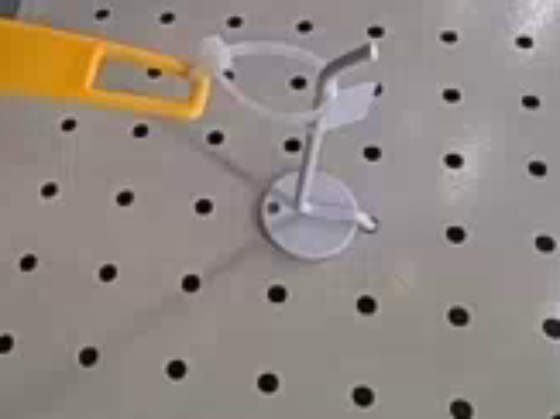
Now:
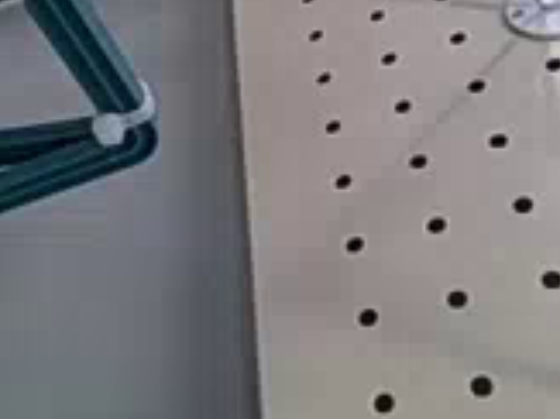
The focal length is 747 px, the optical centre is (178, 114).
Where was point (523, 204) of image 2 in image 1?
[235, 21]
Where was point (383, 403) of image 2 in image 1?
[68, 124]
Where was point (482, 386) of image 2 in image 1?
[142, 131]
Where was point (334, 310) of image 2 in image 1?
hidden
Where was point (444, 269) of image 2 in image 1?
[157, 49]
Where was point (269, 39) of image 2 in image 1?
out of view
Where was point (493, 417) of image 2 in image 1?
[138, 151]
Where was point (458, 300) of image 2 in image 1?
[155, 72]
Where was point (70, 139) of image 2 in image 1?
out of view
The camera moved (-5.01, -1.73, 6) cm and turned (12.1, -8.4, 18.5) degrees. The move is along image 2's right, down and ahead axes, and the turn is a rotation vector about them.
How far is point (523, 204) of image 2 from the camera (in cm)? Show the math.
Same point in image 1: (235, 21)
Lens distortion: small
Corrected for the turn = (235, 21) rotated by (-12.1, 8.4, -18.5) degrees = (337, 145)
Shift in x = 337 - 523 = -186 px
Pixels from centre = 337 - 178 = 159 px
Depth = (focal length * move right - pixels from centre * move ahead) / shift = (747 * (-5.01) - 159 * 6) / (-186) = (-3742.47 - 954) / (-186) = -4696.47 / (-186) = 25.2 cm
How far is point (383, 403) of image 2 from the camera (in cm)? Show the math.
Same point in image 1: (68, 124)
Lens distortion: small
Corrected for the turn = (68, 124) rotated by (-12.1, 8.4, -18.5) degrees = (210, 299)
Shift in x = 210 - 383 = -173 px
Pixels from centre = 210 - 178 = 32 px
Depth = (focal length * move right - pixels from centre * move ahead) / shift = (747 * (-5.01) - 32 * 6) / (-173) = (-3742.47 - 192) / (-173) = -3934.47 / (-173) = 22.7 cm
